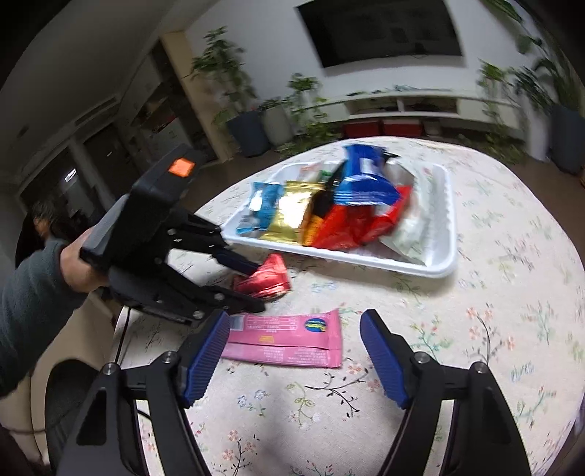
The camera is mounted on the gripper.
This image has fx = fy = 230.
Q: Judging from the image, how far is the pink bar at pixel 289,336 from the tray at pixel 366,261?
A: ~8.1 centimetres.
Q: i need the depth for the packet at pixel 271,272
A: ~20.8 centimetres.
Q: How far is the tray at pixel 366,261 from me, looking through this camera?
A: ~16.3 centimetres.
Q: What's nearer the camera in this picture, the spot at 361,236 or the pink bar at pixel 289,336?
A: The pink bar at pixel 289,336.
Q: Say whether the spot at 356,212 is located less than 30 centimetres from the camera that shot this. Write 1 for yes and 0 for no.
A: 1
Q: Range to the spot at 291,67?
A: ~150.6 centimetres.
